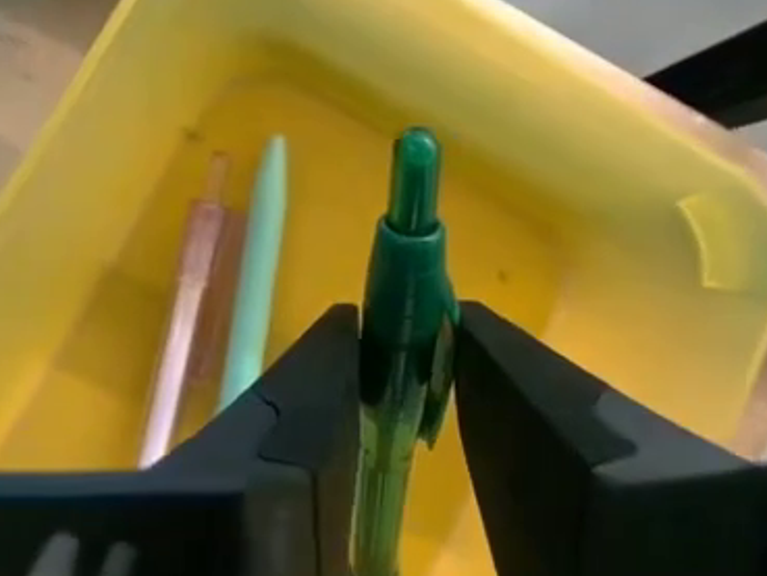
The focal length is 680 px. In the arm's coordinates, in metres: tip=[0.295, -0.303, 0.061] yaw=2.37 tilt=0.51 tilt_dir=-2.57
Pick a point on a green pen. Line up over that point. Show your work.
Green pen: at (398, 308)
Going straight down, the gripper lands at: (414, 332)
Error right in the image ≈ -0.006 m
Error up in the image ≈ 0.004 m
Image right, in the arm's axes = (cos(yaw), sin(yaw)) = (cos(2.37), sin(2.37)) = (-0.717, 0.697)
Image up, in the arm's axes = (-sin(yaw), cos(yaw)) = (-0.697, -0.717)
Move = error right × image right + error up × image up = -0.006 × (-0.717, 0.697) + 0.004 × (-0.697, -0.717) = (0.002, -0.007) m
Goal = tip + move = (0.295, -0.303) + (0.002, -0.007) = (0.297, -0.310) m
Length of the move = √(0.002² + (-0.007)²) = 0.007 m
Already lined up (within 0.02 m)? 0.007 < 0.02, so yes
